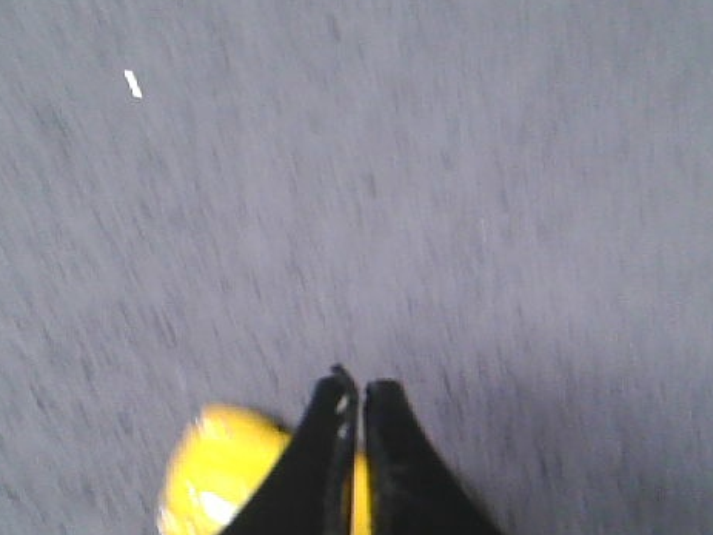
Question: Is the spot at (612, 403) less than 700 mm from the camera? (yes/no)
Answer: Yes.

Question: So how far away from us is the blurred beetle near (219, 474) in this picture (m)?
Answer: It's roughly 0.254 m from the lens.

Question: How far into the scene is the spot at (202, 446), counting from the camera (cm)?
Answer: I'd say 26.1 cm.

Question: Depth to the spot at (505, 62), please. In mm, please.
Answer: Estimated at 358 mm.

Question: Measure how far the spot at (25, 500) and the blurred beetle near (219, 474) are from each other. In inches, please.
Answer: Roughly 2.9 in.

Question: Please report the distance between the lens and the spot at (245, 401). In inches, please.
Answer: Maybe 11.4 in.

